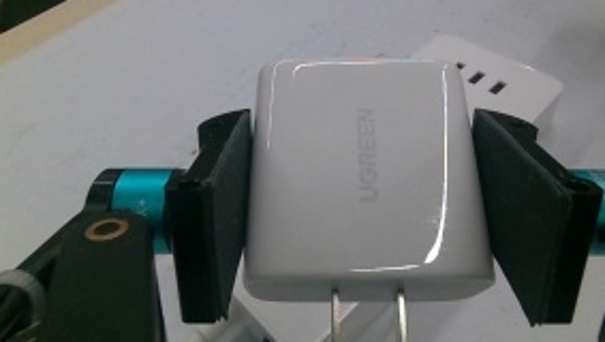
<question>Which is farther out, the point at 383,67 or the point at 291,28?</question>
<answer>the point at 291,28</answer>
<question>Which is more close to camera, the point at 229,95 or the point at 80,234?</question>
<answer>the point at 80,234</answer>
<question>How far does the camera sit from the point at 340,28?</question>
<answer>37.1 centimetres</answer>
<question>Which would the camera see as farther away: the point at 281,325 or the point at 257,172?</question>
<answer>the point at 281,325</answer>
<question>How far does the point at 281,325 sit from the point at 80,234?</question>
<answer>13.0 centimetres</answer>
